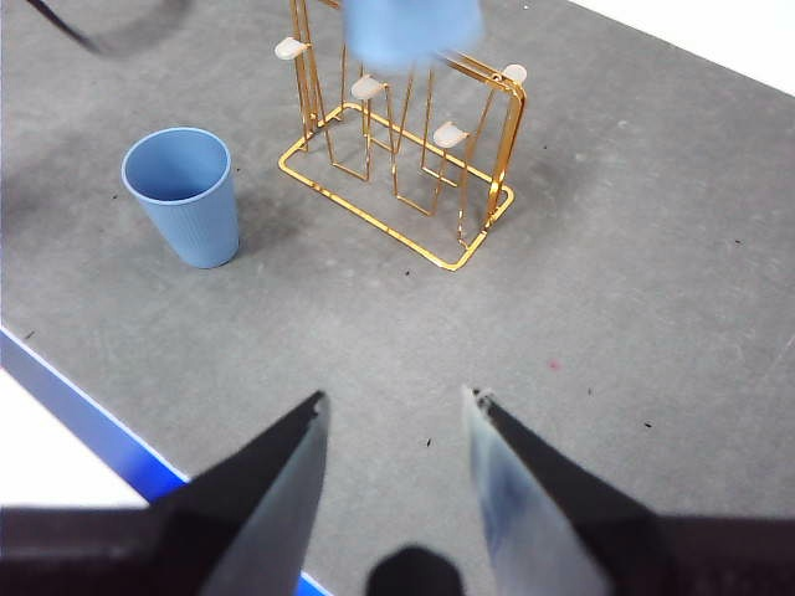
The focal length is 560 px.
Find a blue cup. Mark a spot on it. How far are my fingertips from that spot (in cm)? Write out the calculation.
Where the fingertips would meet: pixel (407, 404), depth ≈ 13.4 cm
Blue cup: pixel (178, 168), depth ≈ 49.2 cm
Forward = object depth − fingertip depth = 49.2 − 13.4 = 35.8 cm
Right of the fingertips ≈ -20.0 cm
Down from the fingertips ≈ -13.8 cm
Straight-line distance = √(forward² + right² + down²) = √(35.8² + (-20.0)² + (-13.8)²) = 43.3 cm
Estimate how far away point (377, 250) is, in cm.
54.6
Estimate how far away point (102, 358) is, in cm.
46.6
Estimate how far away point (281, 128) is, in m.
0.623
